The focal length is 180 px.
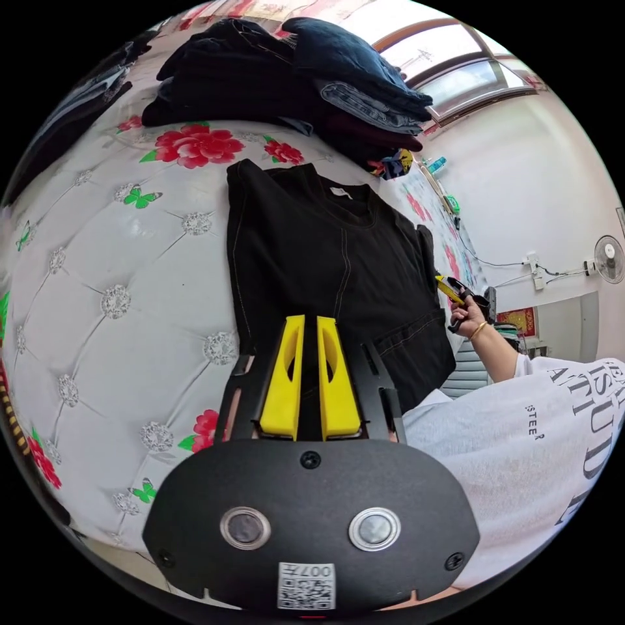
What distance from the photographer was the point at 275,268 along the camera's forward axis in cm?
17.9

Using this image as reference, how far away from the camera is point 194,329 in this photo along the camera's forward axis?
150 mm

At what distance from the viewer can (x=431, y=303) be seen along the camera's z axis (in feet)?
1.367

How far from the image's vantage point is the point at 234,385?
0.243 feet

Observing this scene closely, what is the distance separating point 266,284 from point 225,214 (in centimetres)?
10.3

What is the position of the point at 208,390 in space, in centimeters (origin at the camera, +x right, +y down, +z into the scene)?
(-9.9, 6.7, 14.8)

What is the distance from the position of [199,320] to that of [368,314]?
226 millimetres

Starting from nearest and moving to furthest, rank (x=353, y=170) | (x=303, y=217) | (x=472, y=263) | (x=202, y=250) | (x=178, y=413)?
(x=178, y=413) → (x=202, y=250) → (x=303, y=217) → (x=353, y=170) → (x=472, y=263)

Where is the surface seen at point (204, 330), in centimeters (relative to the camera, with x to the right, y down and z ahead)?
(-10.4, 1.1, 15.5)

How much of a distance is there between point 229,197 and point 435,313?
1.616 feet

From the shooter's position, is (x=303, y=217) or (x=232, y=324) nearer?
(x=232, y=324)

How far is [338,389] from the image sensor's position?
2.98 inches

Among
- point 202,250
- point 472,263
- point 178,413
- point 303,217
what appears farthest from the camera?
point 472,263

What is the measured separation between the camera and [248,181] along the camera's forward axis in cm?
15.9

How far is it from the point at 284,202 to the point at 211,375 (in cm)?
20.3

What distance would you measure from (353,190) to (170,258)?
34.2 cm

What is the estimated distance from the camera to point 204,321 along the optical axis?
0.156 metres

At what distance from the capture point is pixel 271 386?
0.076 m

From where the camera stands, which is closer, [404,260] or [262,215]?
[262,215]

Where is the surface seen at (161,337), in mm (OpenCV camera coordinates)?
(-138, 17, 132)

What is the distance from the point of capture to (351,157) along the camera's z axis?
0.358 metres

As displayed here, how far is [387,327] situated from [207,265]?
27.3cm

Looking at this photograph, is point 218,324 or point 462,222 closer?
point 218,324
